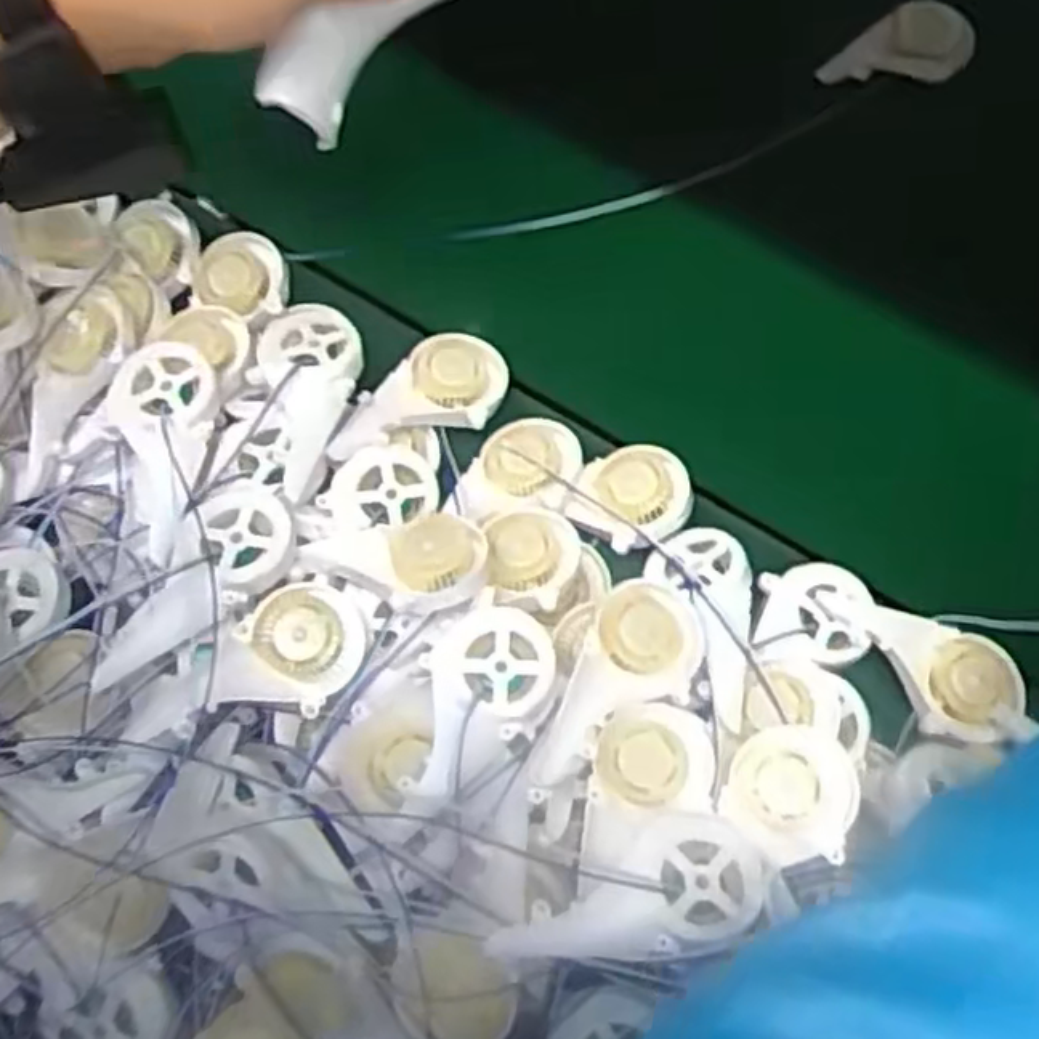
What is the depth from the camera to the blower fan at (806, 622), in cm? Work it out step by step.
Edges: (751, 641), (872, 642)
True size across the view ≈ 5.0 cm
Size in pixels = √((872 − 751)² + (642 − 641)²) = 121 px
Focal length ≈ 1050 px
Distance = focal length × true size / size in pixels = 1050 × 5.0 / 121 = 43.4 cm
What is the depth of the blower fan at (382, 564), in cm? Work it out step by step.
Edges: (308, 568), (478, 527)
True size across the view ≈ 6.9 cm
Size in pixels = √((478 − 308)² + (568 − 527)²) = 175 px
Distance = focal length × true size / size in pixels = 1050 × 6.9 / 175 = 41.4 cm
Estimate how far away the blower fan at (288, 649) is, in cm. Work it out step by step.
Edges: (216, 649), (367, 649)
True size across the view ≈ 5.7 cm
Size in pixels = 367 − 216 = 151 px
Distance = focal length × true size / size in pixels = 1050 × 5.7 / 151 = 39.6 cm
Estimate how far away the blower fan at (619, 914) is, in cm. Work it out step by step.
Edges: (504, 961), (713, 816)
True size across the view ≈ 8.7 cm
Size in pixels = √((713 − 504)² + (961 − 816)²) = 254 px
Distance = focal length × true size / size in pixels = 1050 × 8.7 / 254 = 36.0 cm
